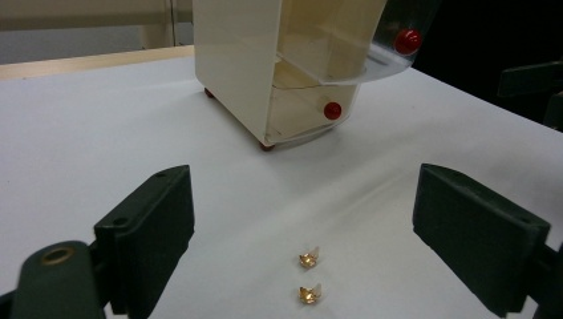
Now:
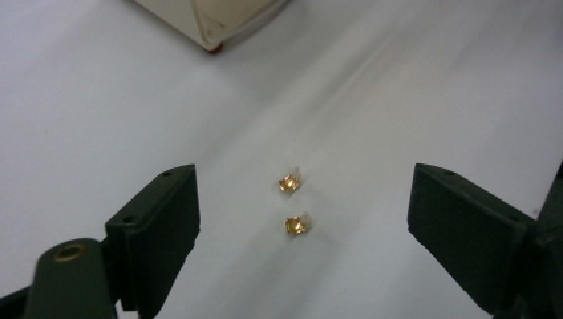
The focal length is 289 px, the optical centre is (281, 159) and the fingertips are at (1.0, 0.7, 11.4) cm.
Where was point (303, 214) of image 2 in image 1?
[316, 286]
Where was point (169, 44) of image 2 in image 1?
[233, 136]
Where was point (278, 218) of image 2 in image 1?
[292, 286]
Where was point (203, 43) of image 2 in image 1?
[264, 141]
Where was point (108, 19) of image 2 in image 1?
[192, 109]
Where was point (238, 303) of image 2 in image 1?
out of view
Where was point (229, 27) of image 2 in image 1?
[284, 135]
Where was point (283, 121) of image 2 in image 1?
[310, 212]
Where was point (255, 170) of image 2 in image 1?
[280, 243]
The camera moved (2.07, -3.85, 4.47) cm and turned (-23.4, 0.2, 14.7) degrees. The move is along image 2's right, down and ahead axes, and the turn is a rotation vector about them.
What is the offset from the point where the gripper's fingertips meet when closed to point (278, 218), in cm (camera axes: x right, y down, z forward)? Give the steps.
Match in image 1: (292, 286)
Lens distortion: small
Without the rotation = (292, 286) rotated by (23.4, -0.2, -14.7) degrees = (305, 156)
Disparity in y = 156 - 218 = -62 px
Pixels from centre = 156 - 159 = -3 px
Depth = (focal length × move down - pixels from centre × move ahead) / disparity = (289 × (-3.85) - (-3) × 4.47) / (-62) = (-1112.65 - (-13.41)) / (-62) = -1099.24 / (-62) = 17.7 cm
Right of the camera = (x - centre x) × depth / focal length = (278 - 281) × 17.7 / 289 = -0.2 cm
Down from the camera = (y - centre y) × depth / focal length = (218 - 159) × 17.7 / 289 = 3.6 cm
Offset = (right, down, depth) - fingertips = (-0.2, 3.6, 17.7) - (1.0, 0.7, 11.4) = (-1.2, 2.9, 6.3) cm
Would closing now pinch that exact spot? no
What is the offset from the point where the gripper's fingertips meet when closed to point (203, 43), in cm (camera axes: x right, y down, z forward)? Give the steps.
Match in image 1: (264, 141)
Lens distortion: small
Without the rotation = (264, 141) rotated by (23.4, -0.2, -14.7) degrees = (240, 19)
Disparity in x = 240 - 203 = 37 px
Pixels from centre = 240 - 281 = -41 px
Depth = (focal length × move right - pixels from centre × move ahead) / disparity = (289 × 2.07 - (-41) × 4.47) / 37 = (598.23 - (-183.27)) / 37 = 781.5 / 37 = 21.1 cm
Right of the camera = (x - centre x) × depth / focal length = (203 - 281) × 21.1 / 289 = -5.7 cm
Down from the camera = (y - centre y) × depth / focal length = (43 - 159) × 21.1 / 289 = -8.5 cm
Offset = (right, down, depth) - fingertips = (-5.7, -8.5, 21.1) - (1.0, 0.7, 11.4) = (-6.7, -9.2, 9.7) cm
Would closing now pinch that exact spot? no
